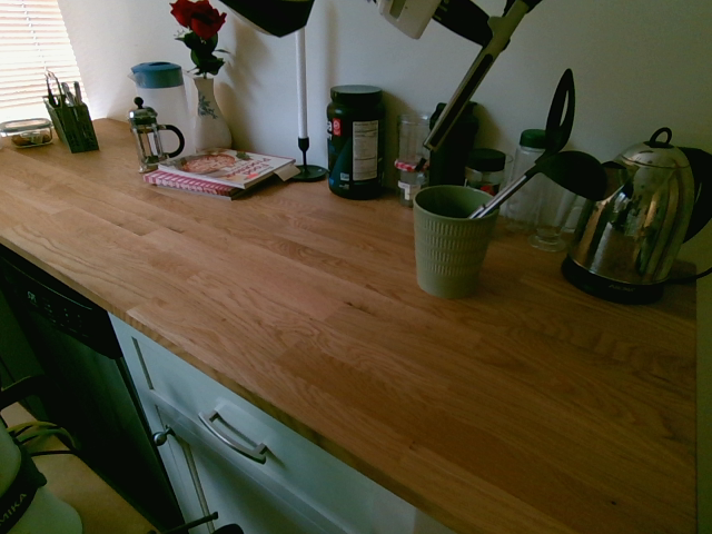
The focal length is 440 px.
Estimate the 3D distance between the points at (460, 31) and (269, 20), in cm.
25.2
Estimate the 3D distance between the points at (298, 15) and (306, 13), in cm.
1.3
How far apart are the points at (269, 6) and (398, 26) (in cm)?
24.2
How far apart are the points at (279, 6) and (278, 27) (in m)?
0.023
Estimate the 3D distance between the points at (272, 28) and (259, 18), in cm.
1.8
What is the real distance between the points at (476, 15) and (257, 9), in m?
0.269
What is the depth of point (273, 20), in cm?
47.3
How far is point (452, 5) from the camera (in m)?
0.531
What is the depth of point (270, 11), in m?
0.466
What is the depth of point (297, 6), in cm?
47.6
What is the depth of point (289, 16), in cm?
47.7
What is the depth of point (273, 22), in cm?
47.6
